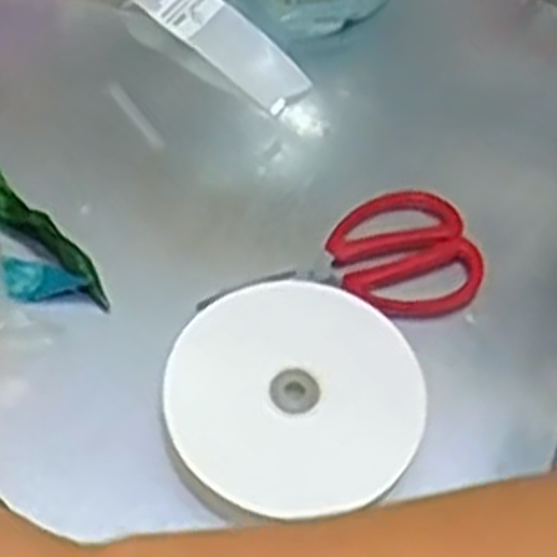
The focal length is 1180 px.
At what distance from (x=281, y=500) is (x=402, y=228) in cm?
19.9

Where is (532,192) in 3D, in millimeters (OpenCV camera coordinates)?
(284, -96, 1324)

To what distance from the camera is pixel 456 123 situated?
4.258ft

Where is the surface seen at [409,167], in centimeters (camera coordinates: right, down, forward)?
(15.1, -12.8, 135.8)

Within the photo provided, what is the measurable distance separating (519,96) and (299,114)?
0.41m

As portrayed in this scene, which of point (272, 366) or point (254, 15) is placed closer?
point (272, 366)

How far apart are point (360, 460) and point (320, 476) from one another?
2.3 cm

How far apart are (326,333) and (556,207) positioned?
734 mm

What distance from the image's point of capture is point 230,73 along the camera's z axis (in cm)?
78.9

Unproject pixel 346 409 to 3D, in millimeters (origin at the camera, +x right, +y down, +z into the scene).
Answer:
(36, 69, 631)

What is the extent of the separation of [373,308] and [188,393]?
118mm

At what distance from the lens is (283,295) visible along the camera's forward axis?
66.8 centimetres

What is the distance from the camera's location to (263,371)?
63.7cm

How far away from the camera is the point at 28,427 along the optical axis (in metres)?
0.64

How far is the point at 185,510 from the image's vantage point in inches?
25.36

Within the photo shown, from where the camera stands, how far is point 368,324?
65.9cm

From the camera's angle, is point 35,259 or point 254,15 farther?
point 254,15

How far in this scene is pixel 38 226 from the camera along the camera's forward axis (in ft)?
2.26

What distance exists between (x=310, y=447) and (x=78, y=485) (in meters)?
0.13

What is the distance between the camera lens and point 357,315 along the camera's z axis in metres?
0.66
